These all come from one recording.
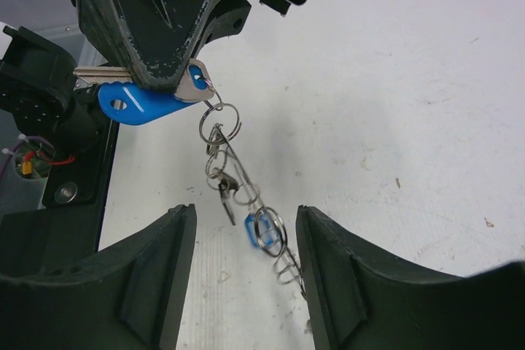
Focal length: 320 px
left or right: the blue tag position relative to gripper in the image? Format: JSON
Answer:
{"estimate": "left"}
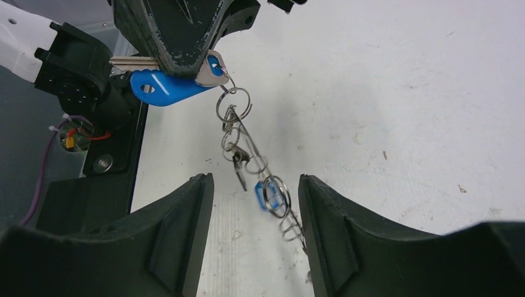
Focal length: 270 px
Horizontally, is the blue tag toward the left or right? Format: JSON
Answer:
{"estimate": "left"}
